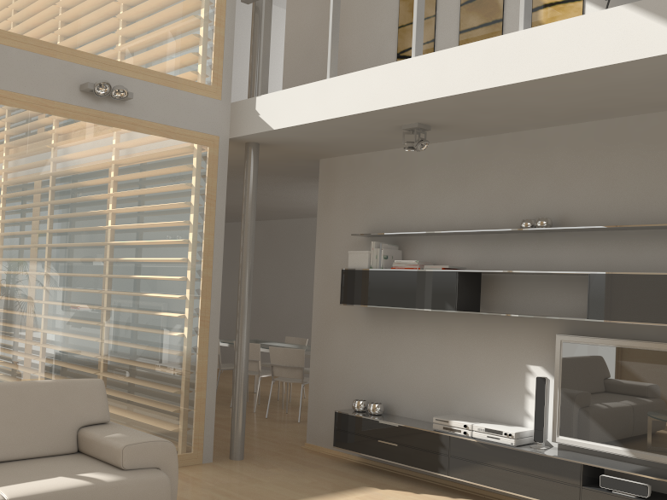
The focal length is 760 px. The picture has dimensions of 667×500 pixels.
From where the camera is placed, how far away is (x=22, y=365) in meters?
5.09

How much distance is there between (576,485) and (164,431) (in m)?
3.06

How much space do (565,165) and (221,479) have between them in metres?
3.39

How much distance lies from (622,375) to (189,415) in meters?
3.26

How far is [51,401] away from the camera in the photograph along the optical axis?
4.36 m

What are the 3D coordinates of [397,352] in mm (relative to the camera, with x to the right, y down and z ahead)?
(532, 857, 6303)

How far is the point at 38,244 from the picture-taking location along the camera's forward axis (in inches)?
204

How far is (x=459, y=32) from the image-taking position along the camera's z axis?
610 centimetres

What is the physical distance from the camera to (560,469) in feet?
16.0

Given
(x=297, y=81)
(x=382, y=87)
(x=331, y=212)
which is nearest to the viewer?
(x=382, y=87)

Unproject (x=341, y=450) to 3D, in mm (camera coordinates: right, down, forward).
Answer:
(68, 1776, 6673)

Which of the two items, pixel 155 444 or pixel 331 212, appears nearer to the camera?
pixel 155 444

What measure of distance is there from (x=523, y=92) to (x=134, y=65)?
2.91m

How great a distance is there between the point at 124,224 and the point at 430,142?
98.8 inches

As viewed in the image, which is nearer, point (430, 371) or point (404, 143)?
point (404, 143)

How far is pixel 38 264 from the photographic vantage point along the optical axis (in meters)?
5.18

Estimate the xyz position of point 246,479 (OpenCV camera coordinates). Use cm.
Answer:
(-66, 175, 570)

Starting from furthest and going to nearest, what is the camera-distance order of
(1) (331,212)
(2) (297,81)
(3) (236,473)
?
(2) (297,81)
(1) (331,212)
(3) (236,473)

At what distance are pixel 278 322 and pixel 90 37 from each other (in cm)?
824

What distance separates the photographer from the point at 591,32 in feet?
13.5

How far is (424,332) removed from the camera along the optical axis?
6.12 metres

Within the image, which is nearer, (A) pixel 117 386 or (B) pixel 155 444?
(B) pixel 155 444

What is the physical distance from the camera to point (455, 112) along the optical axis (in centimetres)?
514
